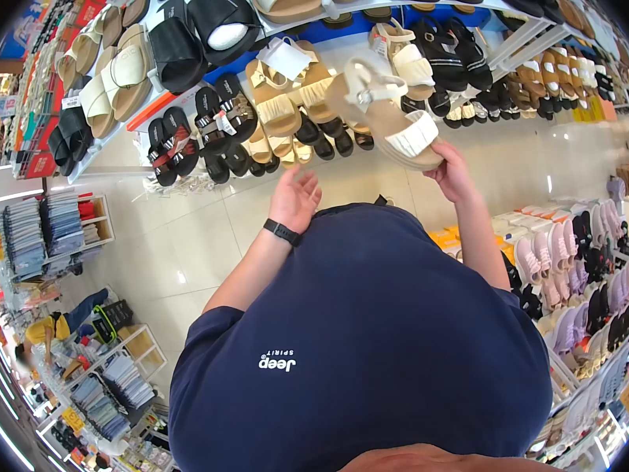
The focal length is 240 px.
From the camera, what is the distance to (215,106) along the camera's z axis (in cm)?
57.5

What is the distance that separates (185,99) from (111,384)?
2565mm

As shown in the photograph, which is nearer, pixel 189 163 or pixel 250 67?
pixel 250 67

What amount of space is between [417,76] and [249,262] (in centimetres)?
57.1

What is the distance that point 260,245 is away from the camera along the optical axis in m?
0.40

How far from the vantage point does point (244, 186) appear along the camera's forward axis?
1.66 meters

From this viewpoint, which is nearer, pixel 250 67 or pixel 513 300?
pixel 513 300

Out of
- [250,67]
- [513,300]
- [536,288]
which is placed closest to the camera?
[513,300]

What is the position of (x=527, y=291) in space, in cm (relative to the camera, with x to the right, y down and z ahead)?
(112.5, 28.2, 87.6)

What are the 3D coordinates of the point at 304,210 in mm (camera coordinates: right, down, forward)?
(-19, -47, 445)

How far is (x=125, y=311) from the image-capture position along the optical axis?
238.5 cm

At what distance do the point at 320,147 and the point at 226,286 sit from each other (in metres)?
1.19

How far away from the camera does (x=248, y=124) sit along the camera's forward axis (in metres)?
0.57

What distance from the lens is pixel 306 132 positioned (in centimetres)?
88.2

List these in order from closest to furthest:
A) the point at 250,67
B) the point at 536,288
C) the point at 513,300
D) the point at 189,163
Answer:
the point at 513,300
the point at 250,67
the point at 189,163
the point at 536,288

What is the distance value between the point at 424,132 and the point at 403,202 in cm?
124.8

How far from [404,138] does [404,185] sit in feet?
4.03

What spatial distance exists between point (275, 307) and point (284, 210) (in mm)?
177

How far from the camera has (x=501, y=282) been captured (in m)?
0.33

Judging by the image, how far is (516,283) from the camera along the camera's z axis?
32.86 inches

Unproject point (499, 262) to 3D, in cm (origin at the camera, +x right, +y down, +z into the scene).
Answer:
(33.4, 4.5, 34.0)

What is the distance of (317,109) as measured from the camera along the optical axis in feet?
1.77
